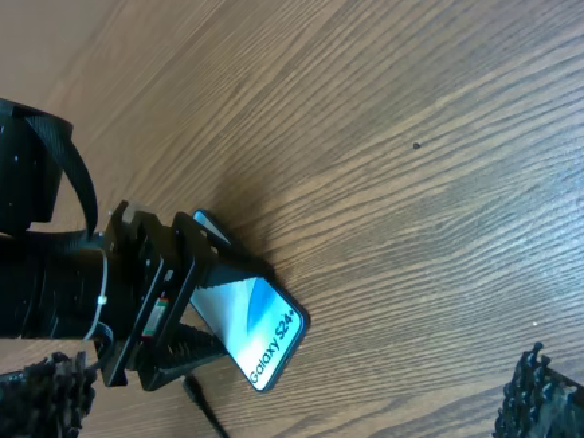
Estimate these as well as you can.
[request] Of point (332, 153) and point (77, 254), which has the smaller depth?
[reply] Point (77, 254).
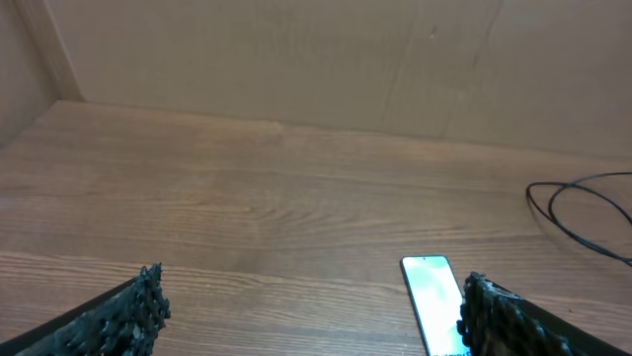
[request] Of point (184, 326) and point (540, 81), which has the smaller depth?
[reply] Point (184, 326).
